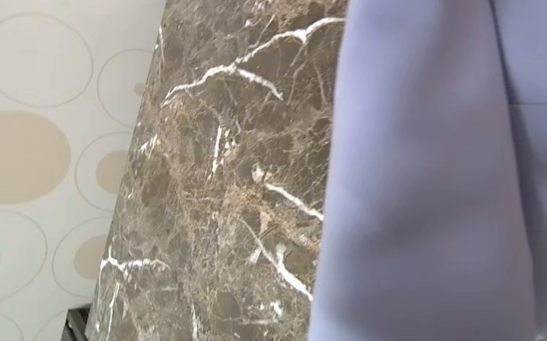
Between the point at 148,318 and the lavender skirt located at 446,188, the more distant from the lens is the point at 148,318.
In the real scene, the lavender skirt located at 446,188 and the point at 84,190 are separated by 578 millimeters, point to point.
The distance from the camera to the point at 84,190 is 615 millimeters.
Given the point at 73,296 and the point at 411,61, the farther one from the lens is the point at 73,296.
